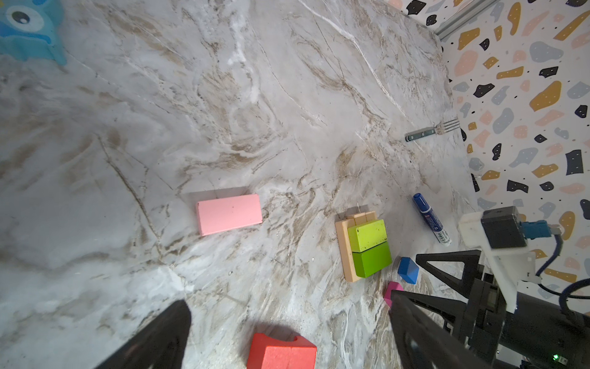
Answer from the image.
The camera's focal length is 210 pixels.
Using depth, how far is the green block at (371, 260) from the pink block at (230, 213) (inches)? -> ~7.6 inches
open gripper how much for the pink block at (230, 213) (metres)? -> 0.029 metres, roughly.
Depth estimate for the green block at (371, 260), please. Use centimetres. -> It's 27.5 centimetres away.
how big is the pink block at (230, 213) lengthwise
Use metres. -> It comes to about 0.060 metres.
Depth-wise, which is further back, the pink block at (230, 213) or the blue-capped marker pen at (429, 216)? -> The blue-capped marker pen.
